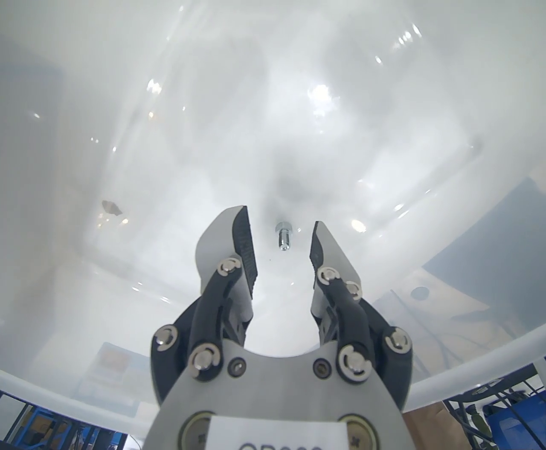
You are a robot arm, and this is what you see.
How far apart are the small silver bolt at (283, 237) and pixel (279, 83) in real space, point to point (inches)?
3.8

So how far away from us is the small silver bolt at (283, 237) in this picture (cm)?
15.3

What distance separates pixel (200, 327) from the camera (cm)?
6.8

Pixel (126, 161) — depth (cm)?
12.9

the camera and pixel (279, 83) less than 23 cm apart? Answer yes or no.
Yes

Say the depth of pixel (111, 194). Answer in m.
0.142

